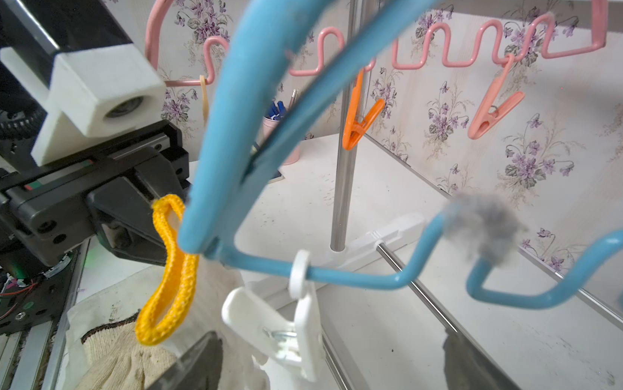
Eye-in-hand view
- Is the surface at (534, 338) farther from the camera than the surface at (533, 202)?
[A] Yes
[B] No
- B
- I want to know how far the surface at (461, 370) is from the camera.
[A] 8.1 cm
[B] 16.3 cm
- A
- Give me the range from the camera to the surface at (466, 32).
[A] 52.4 cm
[B] 112.2 cm
- A
- Which is closer to where the photo was taken from, the surface at (420, 347) or the surface at (557, 68)?
[A] the surface at (557, 68)
[B] the surface at (420, 347)
- B
- depth of the surface at (57, 302)
[A] 37.1 cm
[B] 70.4 cm
- A
